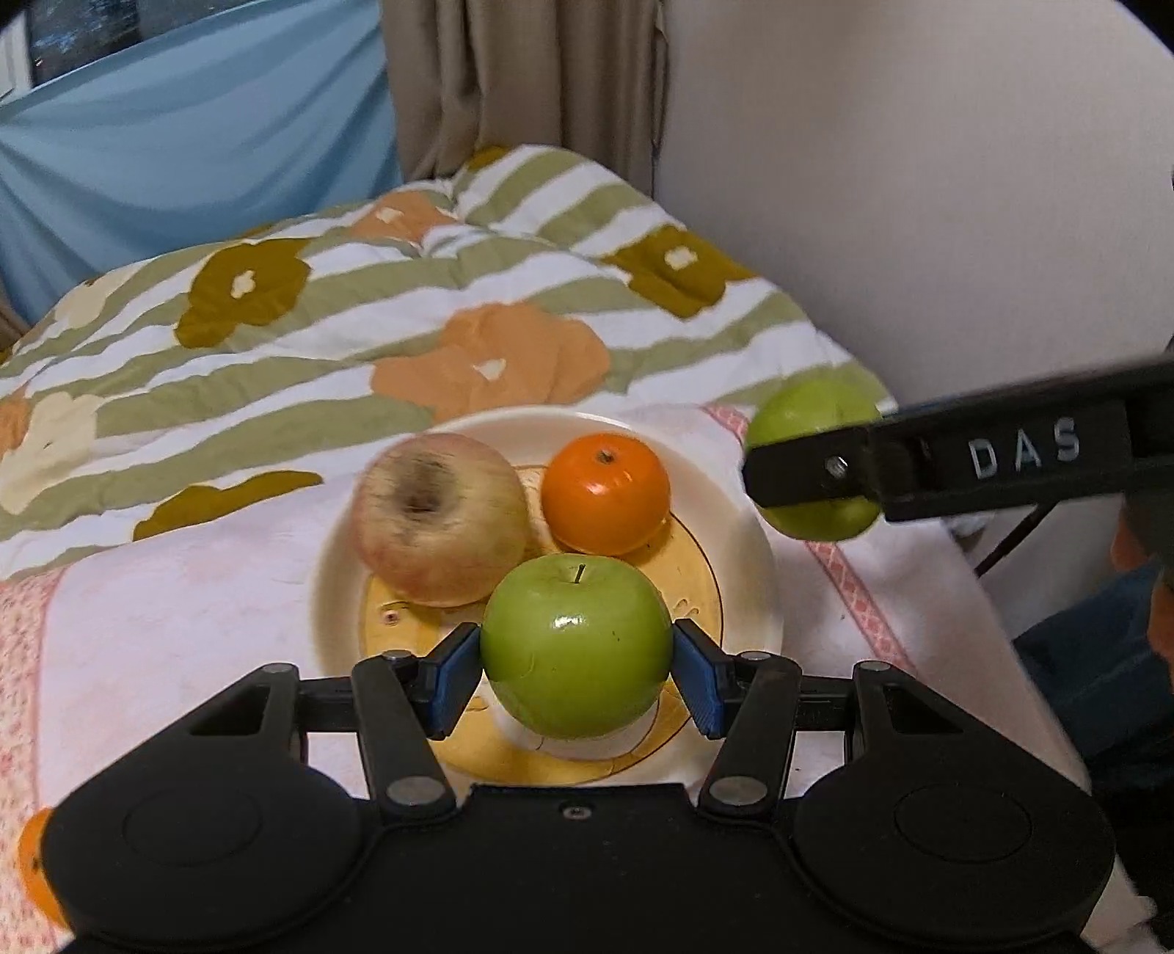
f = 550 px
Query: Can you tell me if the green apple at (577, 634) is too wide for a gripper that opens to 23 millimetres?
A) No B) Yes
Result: B
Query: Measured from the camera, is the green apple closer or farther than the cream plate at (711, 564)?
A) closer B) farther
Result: A
